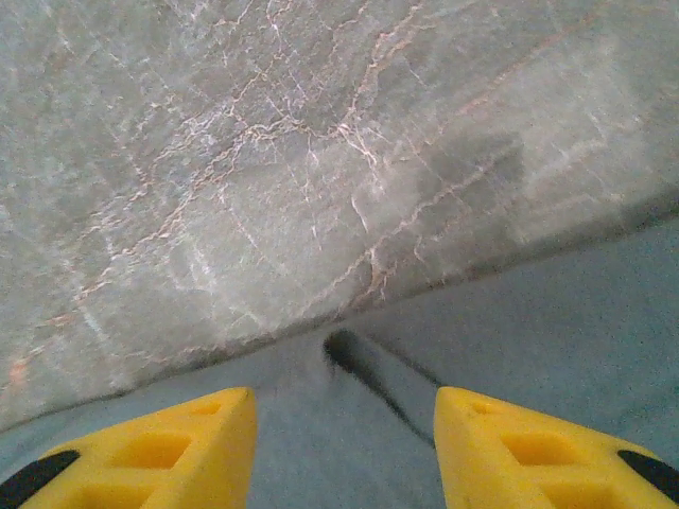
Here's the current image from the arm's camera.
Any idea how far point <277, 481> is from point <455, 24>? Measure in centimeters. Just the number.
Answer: 17.3
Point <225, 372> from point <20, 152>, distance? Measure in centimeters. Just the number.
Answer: 13.5
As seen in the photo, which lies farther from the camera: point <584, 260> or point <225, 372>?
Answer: point <225, 372>
